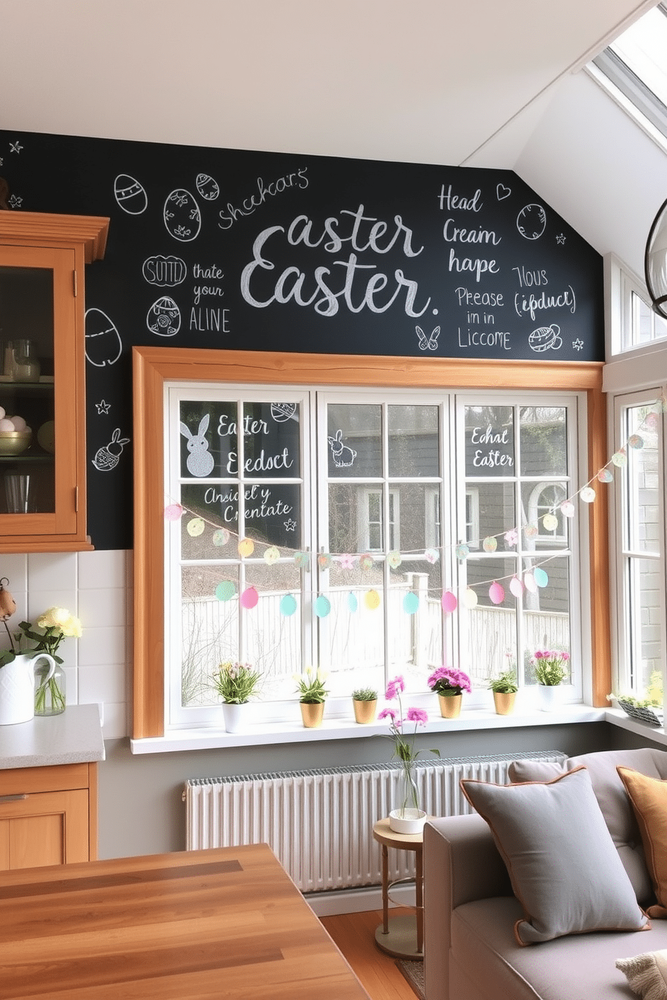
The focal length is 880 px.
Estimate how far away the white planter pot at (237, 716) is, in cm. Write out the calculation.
Edges: (236, 703), (236, 733)
True size: about 11.3 cm
Size in the image = 733 - 703 = 30 px
Distance = focal length * true size / size in the image = 880 * 11.3 / 30 = 331.5 cm
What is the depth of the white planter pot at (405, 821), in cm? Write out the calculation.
Edges: (388, 819), (426, 819)
True size: about 14.0 cm
Size in the image = 426 - 388 = 38 px
Distance = focal length * true size / size in the image = 880 * 14.0 / 38 = 324.2 cm
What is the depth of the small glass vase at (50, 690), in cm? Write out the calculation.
Edges: (43, 665), (42, 716)
True size: about 17.8 cm
Size in the image = sqrt((43 - 42)^2 + (716 - 665)^2) = 51 px
Distance = focal length * true size / size in the image = 880 * 17.8 / 51 = 307.1 cm
